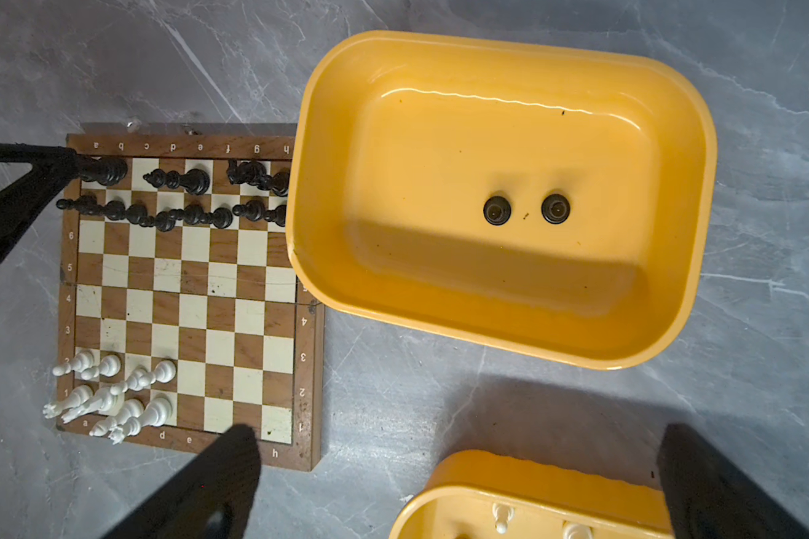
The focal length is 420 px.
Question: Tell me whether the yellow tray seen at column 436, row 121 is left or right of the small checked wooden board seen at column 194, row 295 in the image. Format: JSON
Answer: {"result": "right"}

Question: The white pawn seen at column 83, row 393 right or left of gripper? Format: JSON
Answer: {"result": "left"}

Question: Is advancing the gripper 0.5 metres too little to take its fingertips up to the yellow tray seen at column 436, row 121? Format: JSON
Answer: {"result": false}

